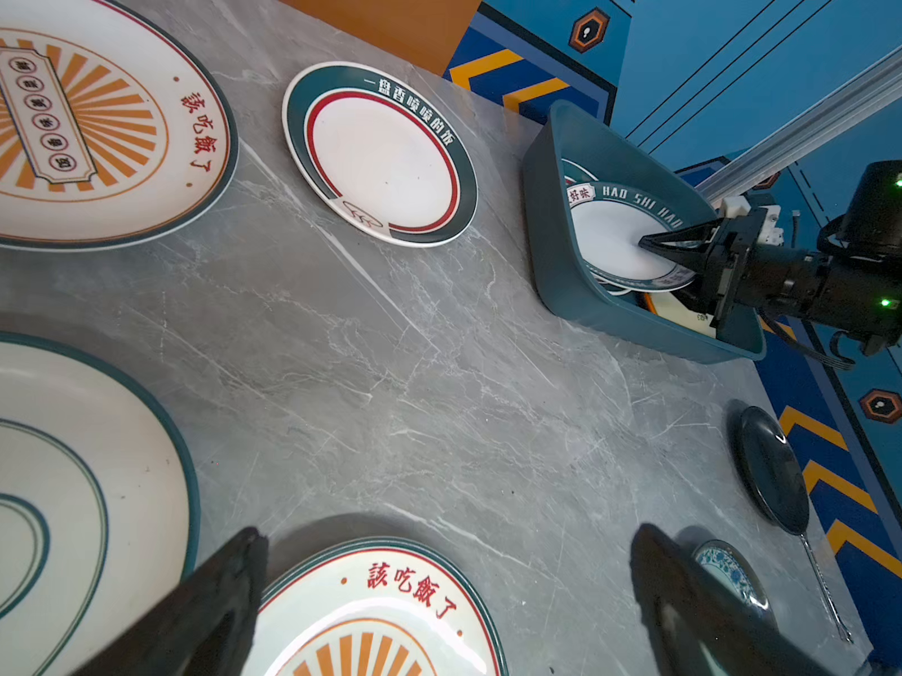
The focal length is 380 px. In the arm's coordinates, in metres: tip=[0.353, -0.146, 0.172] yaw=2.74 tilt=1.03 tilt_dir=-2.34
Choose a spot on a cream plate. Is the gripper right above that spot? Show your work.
Cream plate: at (63, 510)
Where the gripper would land: (302, 544)
Gap right in the image ≈ -0.106 m
Gap up in the image ≈ 0.014 m
Image right, in the arm's axes = (cos(yaw), sin(yaw)) = (cos(2.74), sin(2.74)) = (-0.920, 0.391)
Image up, in the arm's axes = (-sin(yaw), cos(yaw)) = (-0.391, -0.920)
Move = gap right × image right + gap up × image up = -0.106 × (-0.920, 0.391) + 0.014 × (-0.391, -0.920) = (0.092, -0.054) m
Target = tip + move = (0.353, -0.146) + (0.092, -0.054) = (0.445, -0.200) m
Length of the move = √(0.092² + (-0.054)²) = 0.107 m
Lined up (within 0.02 m)? 0.107 ≥ 0.02, so no
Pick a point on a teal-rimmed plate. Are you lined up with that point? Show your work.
Teal-rimmed plate: at (379, 151)
Where the gripper would land: (302, 544)
Gap right in the image ≈ 0.017 m
Gap up in the image ≈ 0.298 m
Image right, in the arm's axes = (cos(yaw), sin(yaw)) = (cos(2.74), sin(2.74)) = (-0.920, 0.391)
Image up, in the arm's axes = (-sin(yaw), cos(yaw)) = (-0.391, -0.920)
Move = gap right × image right + gap up × image up = 0.017 × (-0.920, 0.391) + 0.298 × (-0.391, -0.920) = (-0.132, -0.268) m
Target = tip + move = (0.353, -0.146) + (-0.132, -0.268) = (0.221, -0.414) m
Length of the move = √((-0.132)² + (-0.268)²) = 0.299 m
Lined up (within 0.02 m)? 0.299 ≥ 0.02, so no
